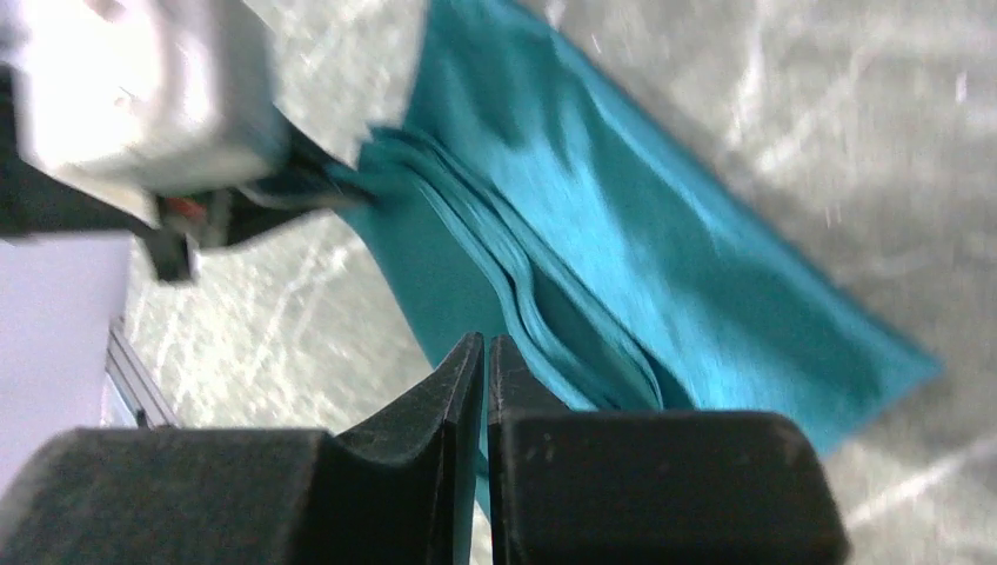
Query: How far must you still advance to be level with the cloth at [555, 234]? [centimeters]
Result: 8 centimetres
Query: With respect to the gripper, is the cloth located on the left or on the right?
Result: right
